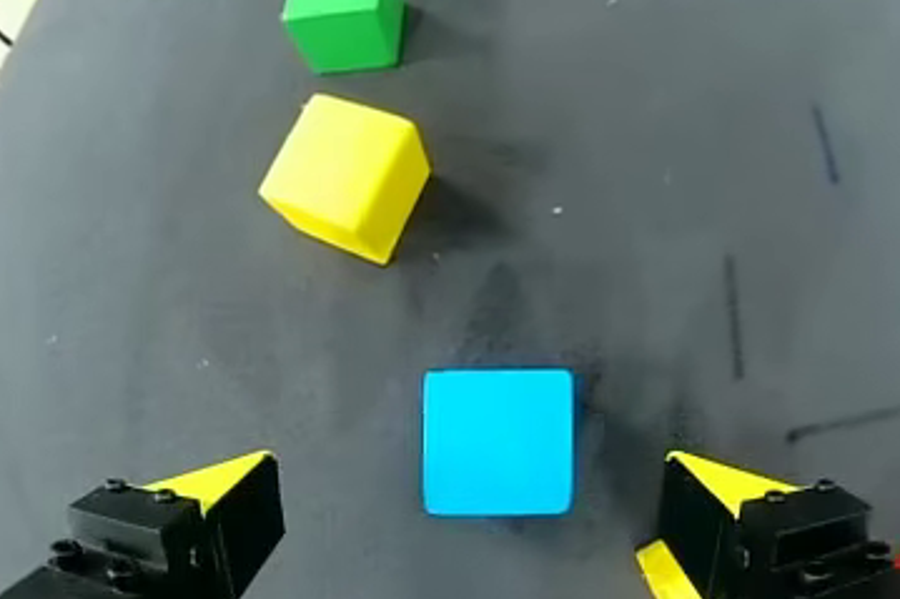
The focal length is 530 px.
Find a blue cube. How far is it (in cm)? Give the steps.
Location: (500, 424)
Endpoints: (424, 442), (572, 442)
Size in the image = 572 - 424 = 148 px
True size ≈ 2.9 cm
Depth = focal length * true size / size in the image = 530 * 2.9 / 148 = 10.4 cm
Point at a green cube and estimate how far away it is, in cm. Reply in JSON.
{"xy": [342, 6], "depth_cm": 13.2}
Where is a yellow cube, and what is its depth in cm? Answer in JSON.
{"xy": [349, 174], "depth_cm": 11.7}
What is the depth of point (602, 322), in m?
0.137
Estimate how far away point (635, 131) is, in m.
0.150
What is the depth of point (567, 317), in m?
0.138
